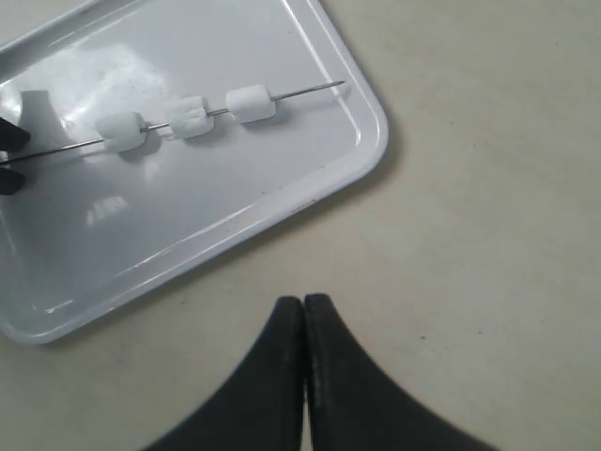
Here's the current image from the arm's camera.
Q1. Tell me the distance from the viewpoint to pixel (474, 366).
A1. Approximately 26.8 centimetres.

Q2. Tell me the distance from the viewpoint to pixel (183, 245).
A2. Approximately 29.7 centimetres.

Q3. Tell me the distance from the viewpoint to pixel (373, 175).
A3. Approximately 30.1 centimetres.

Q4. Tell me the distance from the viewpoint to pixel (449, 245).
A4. Approximately 28.5 centimetres.

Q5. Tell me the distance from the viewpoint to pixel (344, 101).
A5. Approximately 31.1 centimetres.

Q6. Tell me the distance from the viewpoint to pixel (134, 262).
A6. Approximately 29.9 centimetres.

